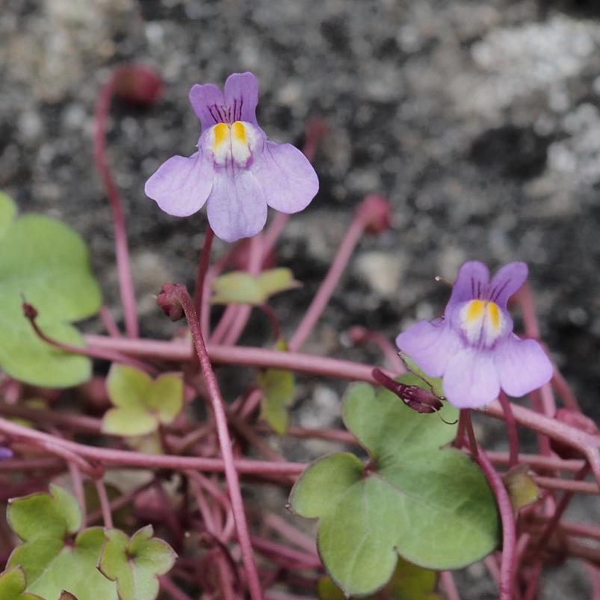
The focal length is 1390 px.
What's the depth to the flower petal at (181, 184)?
The flower petal at (181, 184) lies at roughly 10.2 centimeters from the camera.
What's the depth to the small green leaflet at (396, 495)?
The small green leaflet at (396, 495) lies at roughly 10.8 centimeters from the camera.
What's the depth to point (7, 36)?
Point (7, 36) lies at roughly 14.2 centimeters from the camera.
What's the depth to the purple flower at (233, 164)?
The purple flower at (233, 164) lies at roughly 10.2 centimeters from the camera.
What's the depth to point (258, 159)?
Point (258, 159) lies at roughly 10.3 centimeters from the camera.
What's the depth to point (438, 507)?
Point (438, 507) lies at roughly 10.7 centimeters from the camera.
